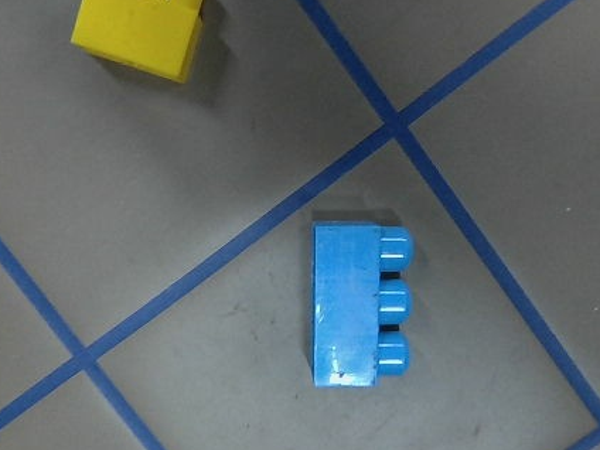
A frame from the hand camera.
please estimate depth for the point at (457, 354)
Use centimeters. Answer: 42 cm
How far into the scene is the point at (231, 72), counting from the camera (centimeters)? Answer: 39 cm
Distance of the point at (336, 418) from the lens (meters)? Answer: 0.42 m
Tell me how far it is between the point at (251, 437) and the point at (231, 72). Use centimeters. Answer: 23 cm
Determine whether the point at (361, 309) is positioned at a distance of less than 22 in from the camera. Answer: yes
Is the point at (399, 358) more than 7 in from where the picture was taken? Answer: yes
